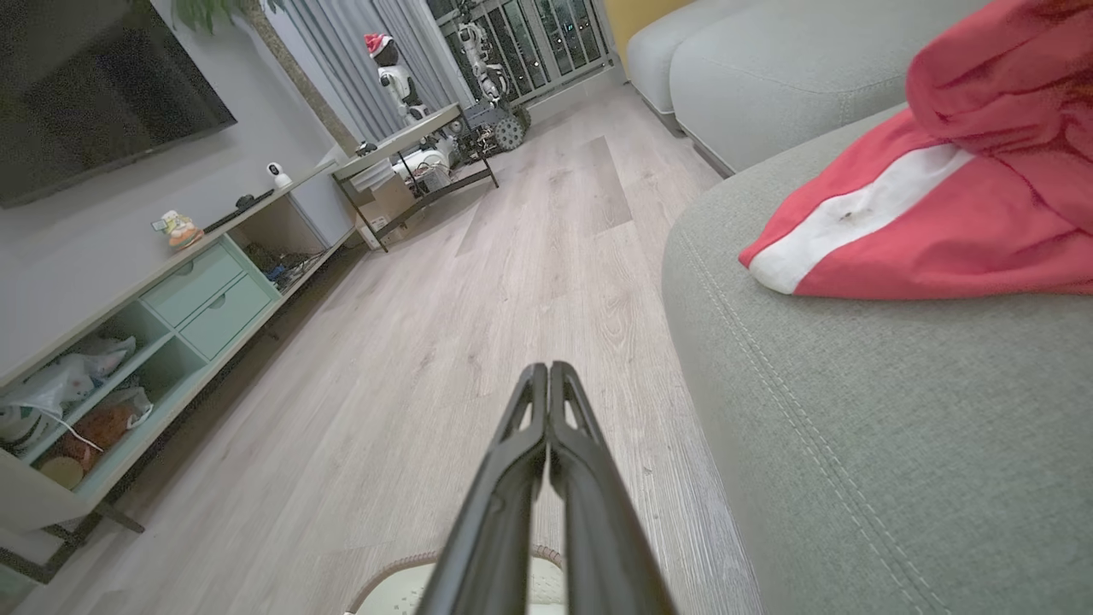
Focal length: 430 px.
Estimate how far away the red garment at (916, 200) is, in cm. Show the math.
Real size ≈ 12.2 cm
Opposite edges: (916, 56), (916, 298)
Size in the image = 298 - 56 = 242 px
Distance = focal length × real size / size in the image = 430 × 12.2 / 242 = 21.7 cm
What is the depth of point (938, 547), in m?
0.171
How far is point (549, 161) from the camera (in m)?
2.363
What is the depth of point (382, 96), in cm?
324.1
